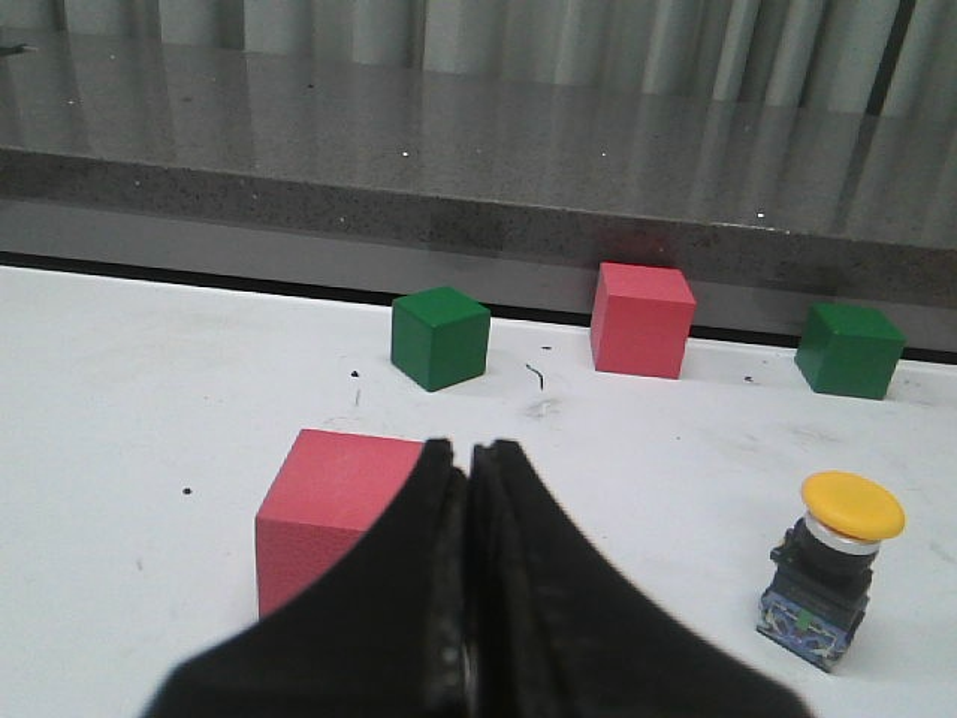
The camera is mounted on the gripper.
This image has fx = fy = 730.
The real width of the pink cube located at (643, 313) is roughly 6.9 cm.
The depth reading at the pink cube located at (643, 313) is 49.7 cm.
